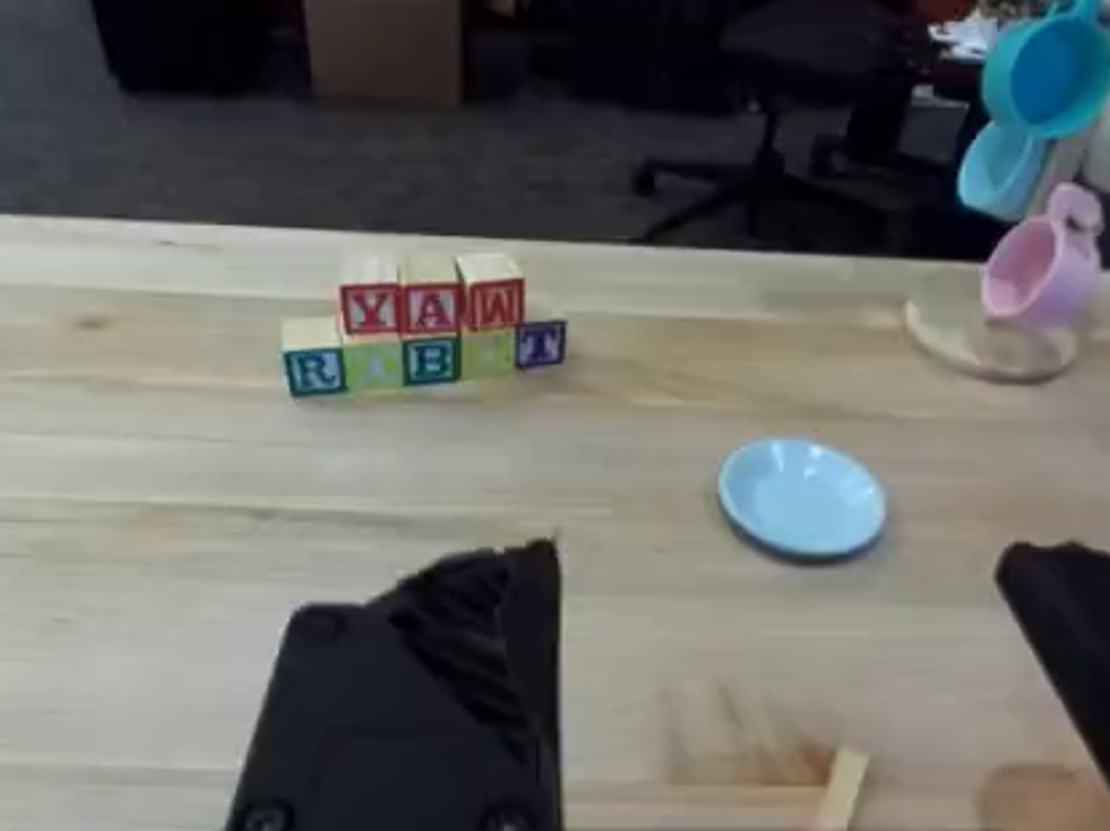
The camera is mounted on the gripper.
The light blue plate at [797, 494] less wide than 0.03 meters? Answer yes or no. no
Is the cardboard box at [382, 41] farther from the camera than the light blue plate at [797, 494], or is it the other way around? the cardboard box
